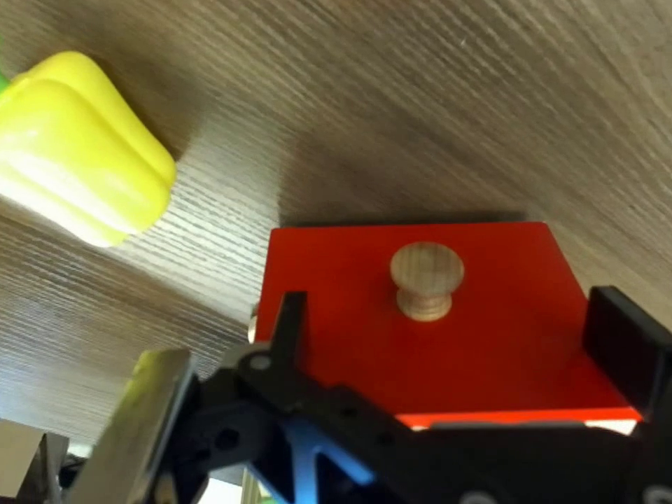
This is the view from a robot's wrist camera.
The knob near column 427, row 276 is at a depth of 6.5 inches.
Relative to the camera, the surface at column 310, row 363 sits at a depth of 6.3 inches.
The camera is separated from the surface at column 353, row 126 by 7.9 inches.
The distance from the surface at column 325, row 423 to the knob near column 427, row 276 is 3.4 inches.
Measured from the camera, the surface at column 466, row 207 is 8.8 inches away.
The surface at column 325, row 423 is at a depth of 3.4 inches.
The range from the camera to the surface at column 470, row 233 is 8.2 inches.
